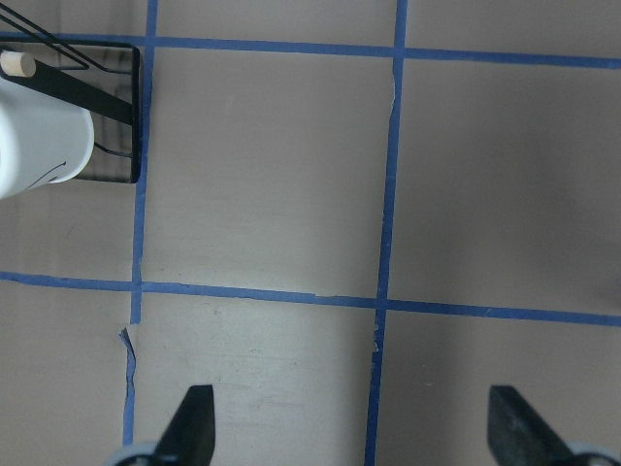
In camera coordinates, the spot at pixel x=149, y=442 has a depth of 448 mm.
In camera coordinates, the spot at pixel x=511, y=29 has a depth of 419 mm.
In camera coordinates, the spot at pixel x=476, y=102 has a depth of 422 mm.
